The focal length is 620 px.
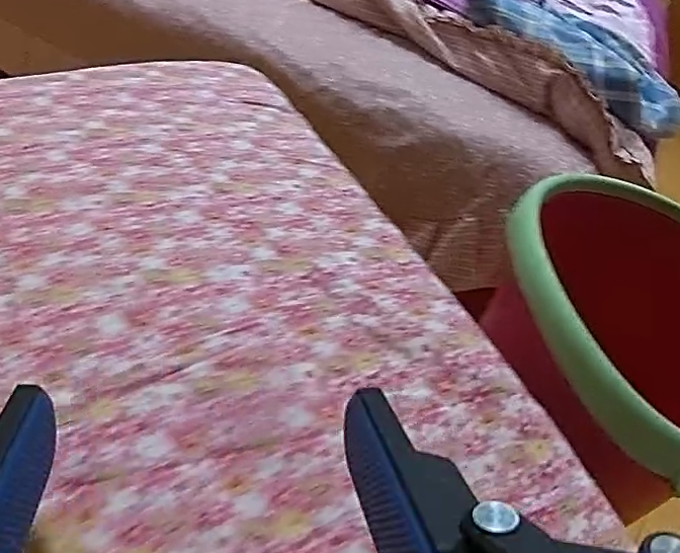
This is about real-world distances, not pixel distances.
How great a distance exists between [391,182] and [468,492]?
0.733m

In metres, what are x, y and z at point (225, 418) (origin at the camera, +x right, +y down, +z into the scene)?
(-0.046, 0.059, 0.250)

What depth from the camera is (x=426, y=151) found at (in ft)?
2.516

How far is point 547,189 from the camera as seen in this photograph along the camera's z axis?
1.342ft

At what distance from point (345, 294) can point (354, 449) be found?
20.5 cm

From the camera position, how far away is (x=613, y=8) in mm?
1345

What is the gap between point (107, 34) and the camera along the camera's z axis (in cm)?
92.9

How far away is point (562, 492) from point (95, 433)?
206mm

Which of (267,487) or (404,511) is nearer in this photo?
(404,511)

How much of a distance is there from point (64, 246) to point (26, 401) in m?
0.216

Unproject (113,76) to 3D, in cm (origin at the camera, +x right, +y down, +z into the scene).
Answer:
(-16.7, -15.1, 42.9)

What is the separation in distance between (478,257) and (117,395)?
2.034ft

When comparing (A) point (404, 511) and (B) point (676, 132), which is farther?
(B) point (676, 132)

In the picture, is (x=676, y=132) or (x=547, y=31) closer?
(x=547, y=31)

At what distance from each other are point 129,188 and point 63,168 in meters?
0.043

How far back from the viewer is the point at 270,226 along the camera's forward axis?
349 mm

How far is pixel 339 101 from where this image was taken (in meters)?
0.795

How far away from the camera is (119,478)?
21.8cm

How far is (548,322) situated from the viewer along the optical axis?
0.323m

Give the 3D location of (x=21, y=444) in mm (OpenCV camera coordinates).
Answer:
(-51, 29, 91)

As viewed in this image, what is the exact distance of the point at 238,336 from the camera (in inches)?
11.19

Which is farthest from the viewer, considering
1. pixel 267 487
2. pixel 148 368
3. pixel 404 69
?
pixel 404 69

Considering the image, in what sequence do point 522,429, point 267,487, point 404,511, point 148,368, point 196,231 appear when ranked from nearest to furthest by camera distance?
point 404,511
point 267,487
point 148,368
point 522,429
point 196,231
